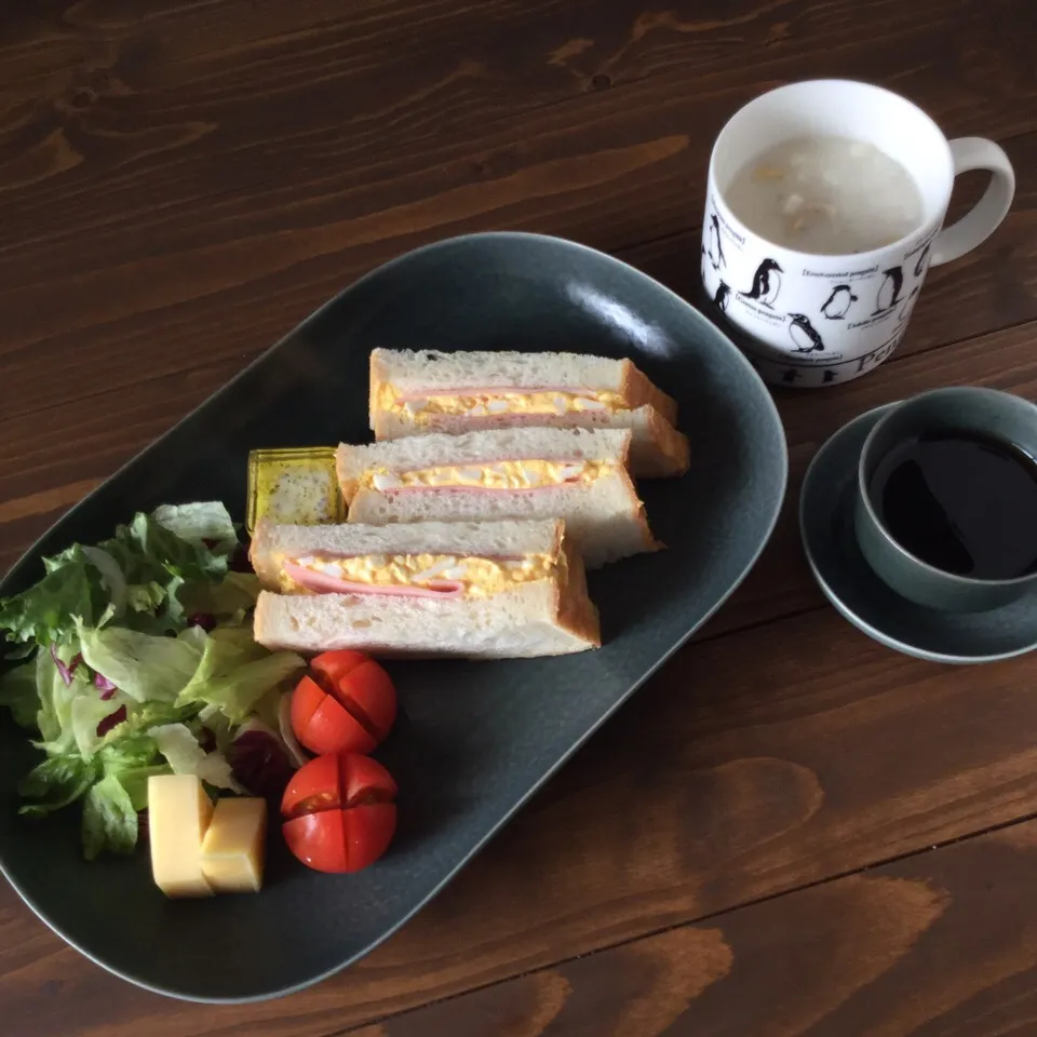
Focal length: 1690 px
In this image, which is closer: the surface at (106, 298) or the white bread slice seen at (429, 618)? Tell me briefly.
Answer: The white bread slice seen at (429, 618), I think.
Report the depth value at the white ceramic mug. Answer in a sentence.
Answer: Its depth is about 21.0 inches.
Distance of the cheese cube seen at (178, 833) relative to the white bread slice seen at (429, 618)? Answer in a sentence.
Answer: That's roughly 4.0 inches.
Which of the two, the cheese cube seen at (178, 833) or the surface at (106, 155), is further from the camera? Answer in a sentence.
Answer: The surface at (106, 155) is further away.
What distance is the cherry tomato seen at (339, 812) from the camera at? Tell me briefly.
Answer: Roughly 20.1 inches from the viewpoint.
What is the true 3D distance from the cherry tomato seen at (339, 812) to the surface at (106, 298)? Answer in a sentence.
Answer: That's roughly 9.5 inches.
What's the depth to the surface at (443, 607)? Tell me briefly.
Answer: Depth: 21.2 inches.
